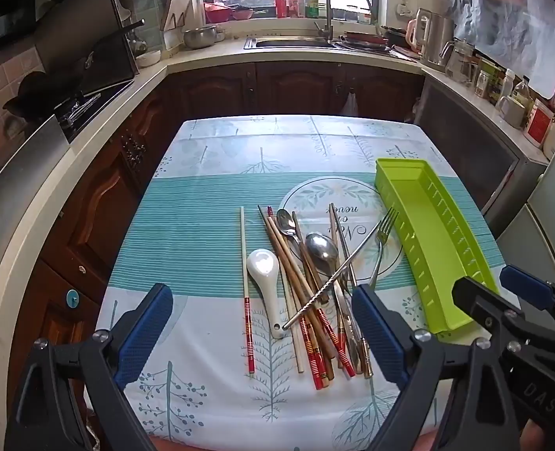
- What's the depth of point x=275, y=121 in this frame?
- 55.2 centimetres
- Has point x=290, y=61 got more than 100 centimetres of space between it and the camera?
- no
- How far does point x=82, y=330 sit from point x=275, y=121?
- 64.3 centimetres
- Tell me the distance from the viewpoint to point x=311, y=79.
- 82.4 centimetres
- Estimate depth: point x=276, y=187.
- 40.3 centimetres
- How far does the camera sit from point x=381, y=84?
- 83.4 centimetres
